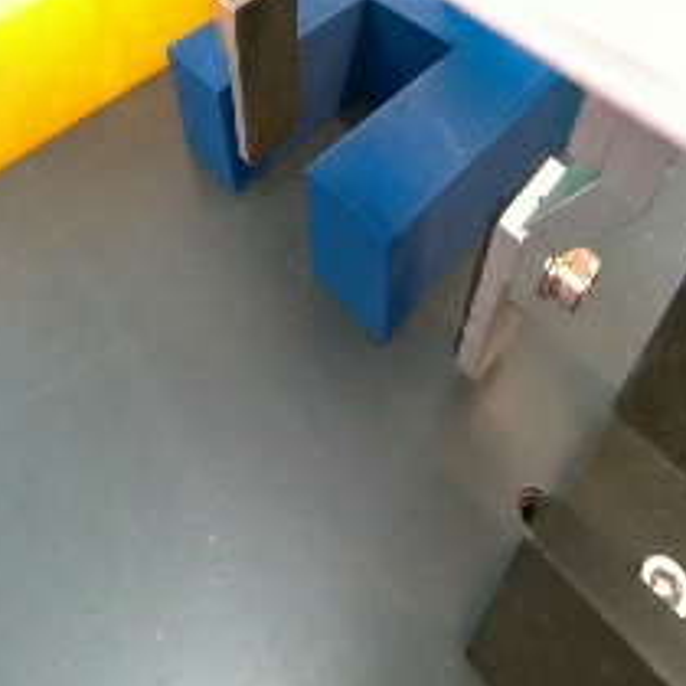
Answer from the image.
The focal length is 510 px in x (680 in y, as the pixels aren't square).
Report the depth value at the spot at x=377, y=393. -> 137 mm
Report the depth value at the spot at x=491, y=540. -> 118 mm
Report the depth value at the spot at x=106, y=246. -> 165 mm
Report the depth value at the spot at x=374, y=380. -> 139 mm
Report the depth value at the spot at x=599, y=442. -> 121 mm
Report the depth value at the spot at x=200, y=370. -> 141 mm
